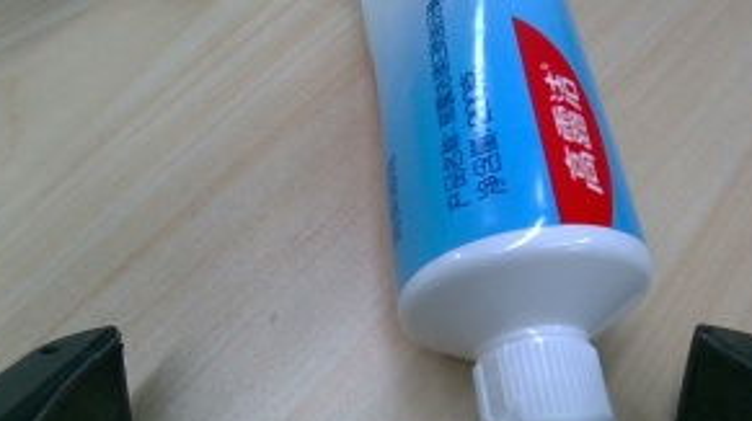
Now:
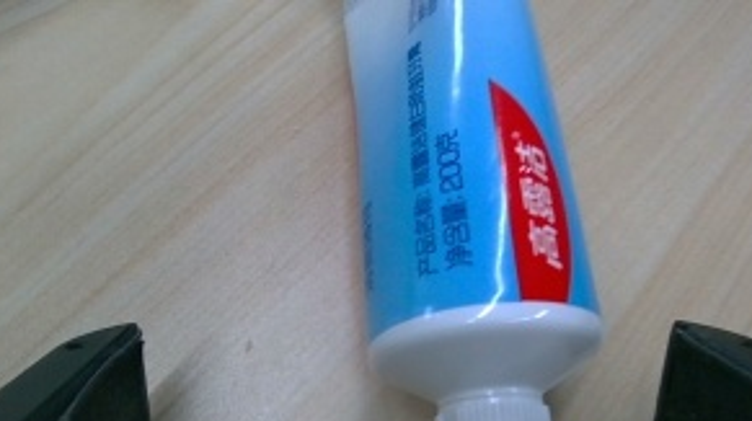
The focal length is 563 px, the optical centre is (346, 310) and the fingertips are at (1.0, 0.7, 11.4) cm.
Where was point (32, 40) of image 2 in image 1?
[58, 41]
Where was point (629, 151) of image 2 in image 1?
[661, 117]
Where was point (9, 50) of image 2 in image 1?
[36, 51]
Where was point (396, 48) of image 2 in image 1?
[415, 5]
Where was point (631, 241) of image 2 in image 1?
[671, 201]
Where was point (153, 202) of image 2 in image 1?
[175, 182]
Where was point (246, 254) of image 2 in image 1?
[270, 227]
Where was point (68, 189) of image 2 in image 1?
[92, 174]
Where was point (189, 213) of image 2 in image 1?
[212, 191]
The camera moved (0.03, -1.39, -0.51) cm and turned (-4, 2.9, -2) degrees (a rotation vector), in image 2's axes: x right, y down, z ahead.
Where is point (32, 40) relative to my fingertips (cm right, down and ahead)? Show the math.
In image 1: (58, 41)
Lens distortion: small
Without the rotation = (58, 41) rotated by (4, -2.9, 2) degrees = (20, -29)
Parallax in y = -29 − 40 = -69 px
Pixels from centre = -29 − 310 = -339 px
Depth = (focal length × move down − pixels from centre × move ahead) / parallax = (563 × (-1.39) − (-339) × (-0.51)) / (-69) = (-782.57 − 172.89) / (-69) = -955.46 / (-69) = 13.8 cm
Right of the camera ≈ -7.8 cm
Down from the camera ≈ -6.8 cm
Offset = (right, down, depth) − fingertips = (-7.8, -6.8, 13.8) − (1.0, 0.7, 11.4) = (-8.8, -7.5, 2.4) cm
Between the fingers? no
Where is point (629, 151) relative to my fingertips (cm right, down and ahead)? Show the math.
In image 1: (661, 117)
Lens distortion: small
Without the rotation = (661, 117) rotated by (4, -2.9, 2) degrees = (639, 89)
Parallax in y = 89 − 151 = -62 px
Pixels from centre = 89 − 310 = -221 px
Depth = (focal length × move down − pixels from centre × move ahead) / parallax = (563 × (-1.39) − (-221) × (-0.51)) / (-62) = (-782.57 − 112.71) / (-62) = -895.28 / (-62) = 14.4 cm
Right of the camera = (x − centre x) × depth / focal length = (629 − 346) × 14.4 / 563 = 7.2 cm
Down from the camera = (y − centre y) × depth / focal length = (151 − 310) × 14.4 / 563 = -4.1 cm
Offset = (right, down, depth) − fingertips = (7.2, -4.1, 14.4) − (1.0, 0.7, 11.4) = (6.2, -4.8, 3.0) cm
Between the fingers? no
